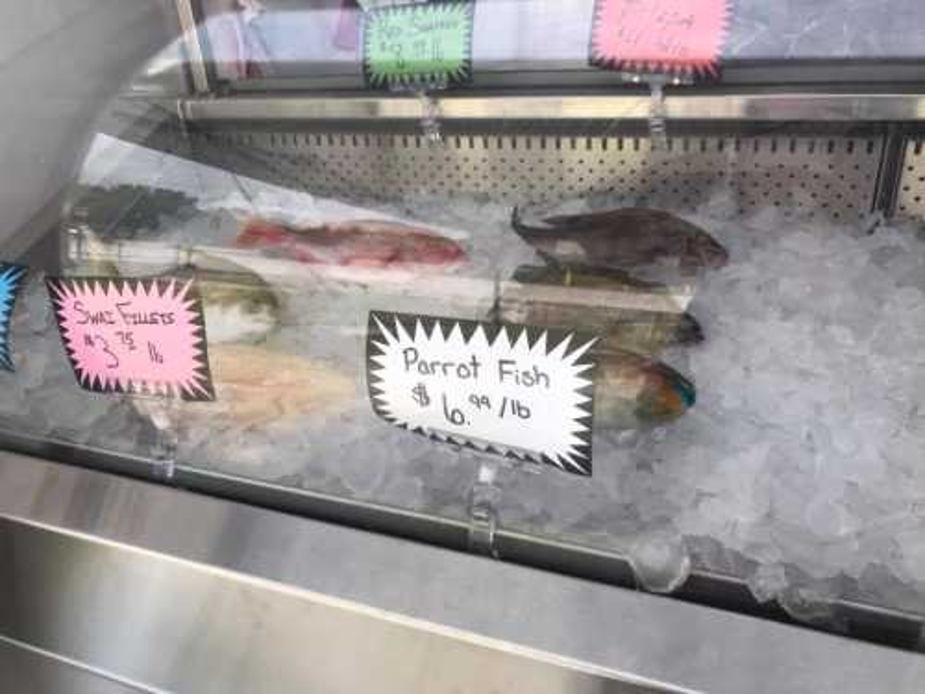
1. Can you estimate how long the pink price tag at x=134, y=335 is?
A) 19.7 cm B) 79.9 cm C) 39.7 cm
A)
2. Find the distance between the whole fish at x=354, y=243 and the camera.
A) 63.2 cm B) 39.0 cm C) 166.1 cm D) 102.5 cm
C)
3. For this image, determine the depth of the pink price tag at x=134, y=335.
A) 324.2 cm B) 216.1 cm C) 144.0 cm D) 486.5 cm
C)
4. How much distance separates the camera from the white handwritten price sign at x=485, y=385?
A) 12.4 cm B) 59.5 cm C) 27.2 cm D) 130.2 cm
D)
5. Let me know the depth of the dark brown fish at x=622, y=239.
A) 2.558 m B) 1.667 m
B)
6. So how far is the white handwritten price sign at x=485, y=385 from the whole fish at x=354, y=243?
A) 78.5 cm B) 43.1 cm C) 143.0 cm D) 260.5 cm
B)
